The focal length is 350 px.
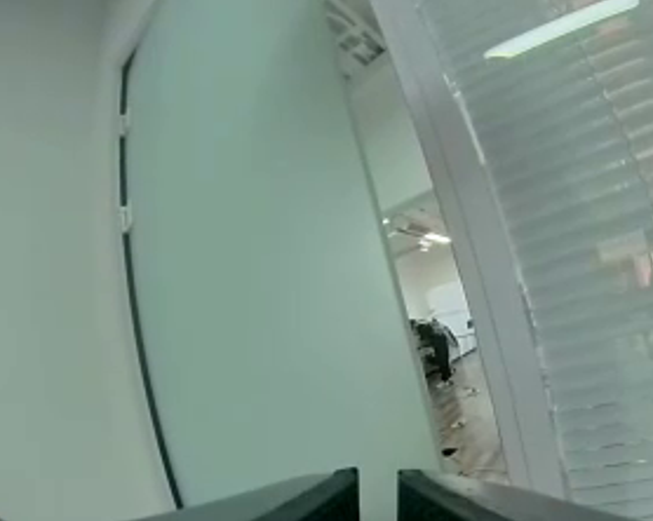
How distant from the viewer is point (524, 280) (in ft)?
1.038

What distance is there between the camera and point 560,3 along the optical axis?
29.7 centimetres

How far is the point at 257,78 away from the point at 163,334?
0.608 m

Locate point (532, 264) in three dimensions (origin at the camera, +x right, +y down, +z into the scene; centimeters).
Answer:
(20.1, 0.1, 31.4)

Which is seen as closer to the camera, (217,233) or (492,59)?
(492,59)

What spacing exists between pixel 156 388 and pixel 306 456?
1.758 ft

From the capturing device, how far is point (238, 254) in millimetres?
638

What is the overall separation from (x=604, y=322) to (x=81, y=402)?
1256mm

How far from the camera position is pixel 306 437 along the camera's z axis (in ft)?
1.702

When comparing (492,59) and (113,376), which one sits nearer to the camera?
(492,59)

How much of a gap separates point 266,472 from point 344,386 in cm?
27.1

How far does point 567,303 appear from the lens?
0.290 m

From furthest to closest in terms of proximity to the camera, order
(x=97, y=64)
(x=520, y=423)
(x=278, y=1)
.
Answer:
(x=97, y=64) > (x=278, y=1) > (x=520, y=423)

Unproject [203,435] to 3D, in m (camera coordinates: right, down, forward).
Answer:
(-0.280, 0.378, 0.714)

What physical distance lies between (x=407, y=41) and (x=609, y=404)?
0.475 metres

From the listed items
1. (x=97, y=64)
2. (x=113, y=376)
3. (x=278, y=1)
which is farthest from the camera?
(x=97, y=64)

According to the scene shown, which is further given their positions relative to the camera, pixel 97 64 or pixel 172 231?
pixel 97 64

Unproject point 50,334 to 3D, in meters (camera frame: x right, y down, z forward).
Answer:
(-0.841, 0.204, 0.937)

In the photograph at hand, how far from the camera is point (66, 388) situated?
915mm

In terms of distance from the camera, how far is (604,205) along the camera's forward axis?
0.273m

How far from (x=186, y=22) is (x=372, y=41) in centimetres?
192.6

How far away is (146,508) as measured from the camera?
864 mm

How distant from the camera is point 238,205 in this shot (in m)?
0.644
